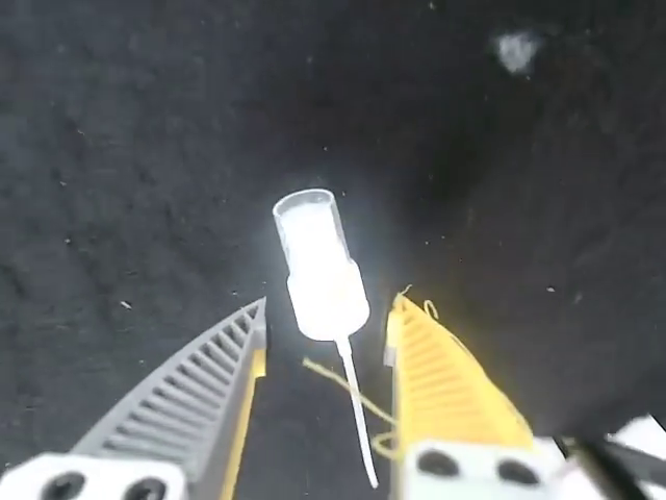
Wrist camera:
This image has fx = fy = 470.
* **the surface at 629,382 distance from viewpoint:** 21 cm
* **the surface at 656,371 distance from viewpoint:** 20 cm
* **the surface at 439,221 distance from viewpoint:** 15 cm
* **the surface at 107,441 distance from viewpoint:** 8 cm
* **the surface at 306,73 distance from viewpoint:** 12 cm
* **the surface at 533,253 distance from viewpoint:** 16 cm
